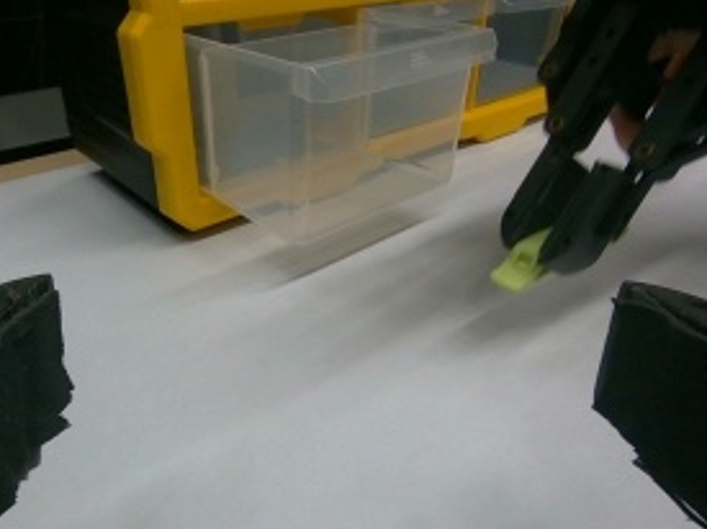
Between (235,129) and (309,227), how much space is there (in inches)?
2.19

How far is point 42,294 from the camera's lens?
0.083m

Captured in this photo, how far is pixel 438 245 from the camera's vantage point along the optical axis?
1.008 feet

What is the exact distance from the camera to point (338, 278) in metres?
0.273

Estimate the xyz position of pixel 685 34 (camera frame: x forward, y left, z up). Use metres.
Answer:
(0.225, -0.120, 0.084)

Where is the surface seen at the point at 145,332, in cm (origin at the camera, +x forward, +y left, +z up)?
(22.9, 8.9, -2.9)

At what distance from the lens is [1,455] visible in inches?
2.70

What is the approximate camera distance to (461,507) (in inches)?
6.64

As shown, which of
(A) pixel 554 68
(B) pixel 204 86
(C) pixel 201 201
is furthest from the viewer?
(C) pixel 201 201

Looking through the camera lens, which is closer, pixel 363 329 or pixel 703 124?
pixel 703 124

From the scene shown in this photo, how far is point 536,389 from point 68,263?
8.94 inches

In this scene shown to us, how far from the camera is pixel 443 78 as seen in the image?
0.275 m

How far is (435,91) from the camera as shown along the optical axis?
27.5cm

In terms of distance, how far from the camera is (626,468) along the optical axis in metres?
0.186

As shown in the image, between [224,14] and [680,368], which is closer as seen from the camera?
[680,368]

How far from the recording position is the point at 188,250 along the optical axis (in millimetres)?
291

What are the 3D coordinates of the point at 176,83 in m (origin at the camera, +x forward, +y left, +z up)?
(0.253, 0.083, 0.085)

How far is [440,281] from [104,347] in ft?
0.516

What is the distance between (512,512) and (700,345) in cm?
11.9

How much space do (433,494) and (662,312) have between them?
11.8 centimetres

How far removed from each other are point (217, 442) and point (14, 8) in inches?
62.79

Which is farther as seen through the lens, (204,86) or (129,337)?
(204,86)

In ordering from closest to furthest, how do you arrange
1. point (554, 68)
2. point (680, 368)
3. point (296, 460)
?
point (680, 368) → point (296, 460) → point (554, 68)
